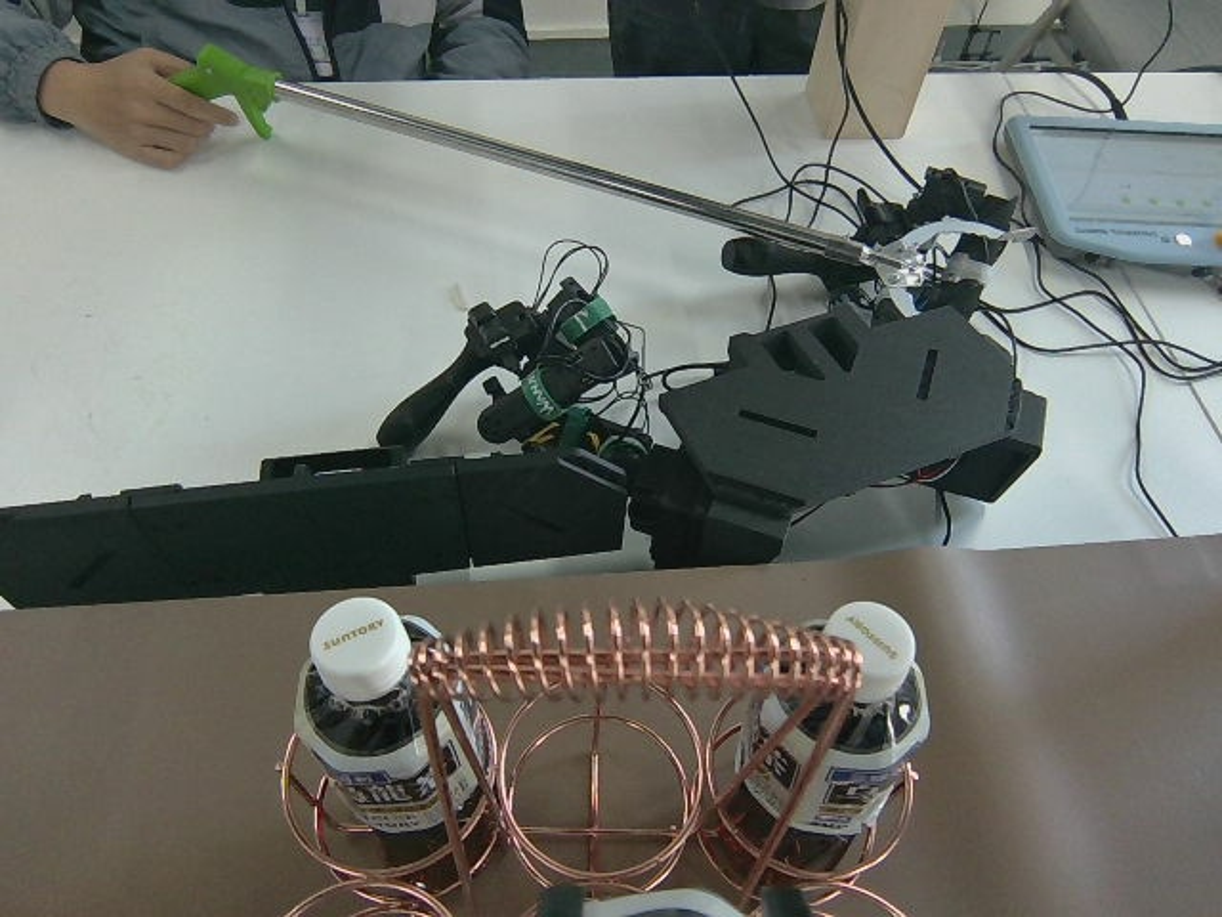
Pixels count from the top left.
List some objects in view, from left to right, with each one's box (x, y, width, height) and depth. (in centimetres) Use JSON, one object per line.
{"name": "copper wire rack", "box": [279, 602, 636, 315], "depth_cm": 17.8}
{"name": "dark bottle", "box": [294, 598, 201, 269], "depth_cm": 29.8}
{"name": "dark bottle", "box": [724, 602, 206, 269], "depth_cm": 30.6}
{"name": "wooden block", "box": [808, 0, 147, 138], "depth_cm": 89.8}

